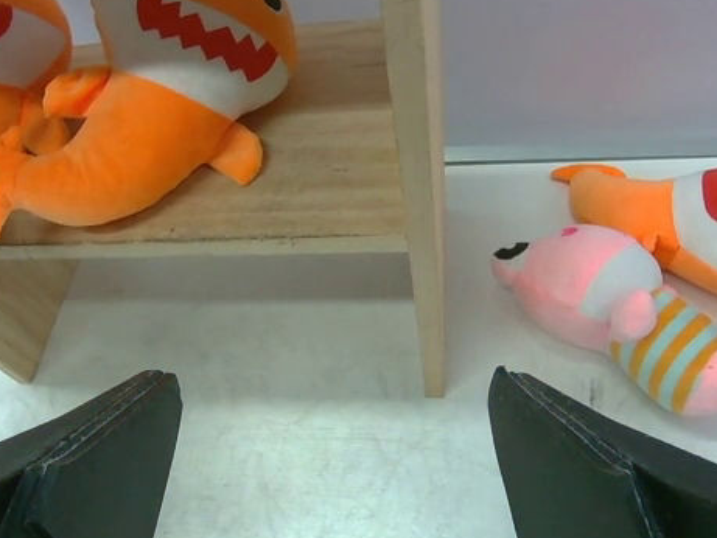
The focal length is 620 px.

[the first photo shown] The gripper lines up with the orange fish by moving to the left.
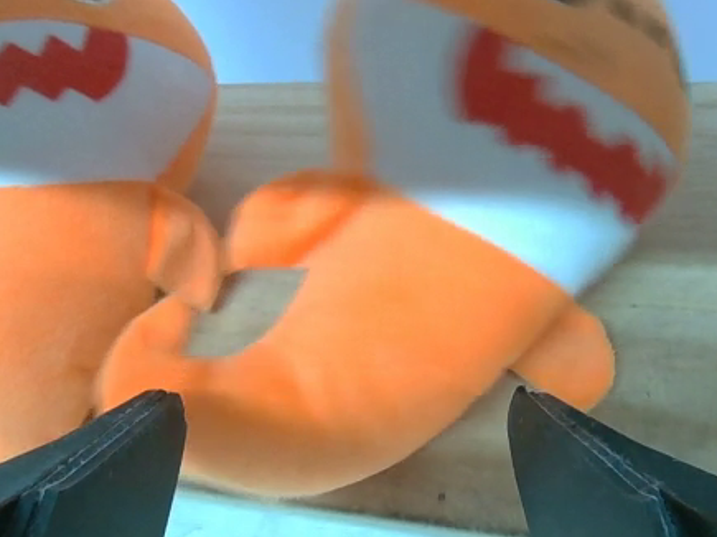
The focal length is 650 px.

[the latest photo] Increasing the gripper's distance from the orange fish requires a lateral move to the left.
